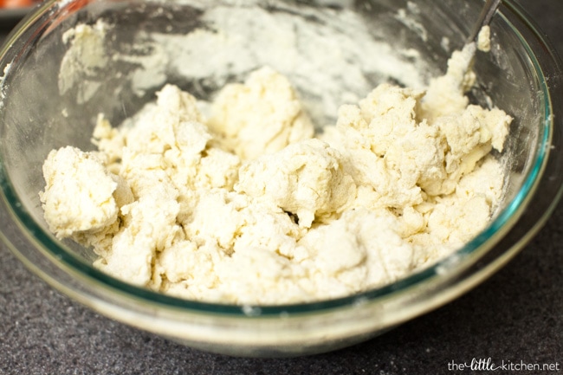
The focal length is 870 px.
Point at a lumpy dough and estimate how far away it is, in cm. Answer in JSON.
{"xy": [282, 190], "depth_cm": 36.4}
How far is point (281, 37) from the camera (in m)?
0.461
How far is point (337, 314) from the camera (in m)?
0.300
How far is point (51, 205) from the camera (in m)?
0.354
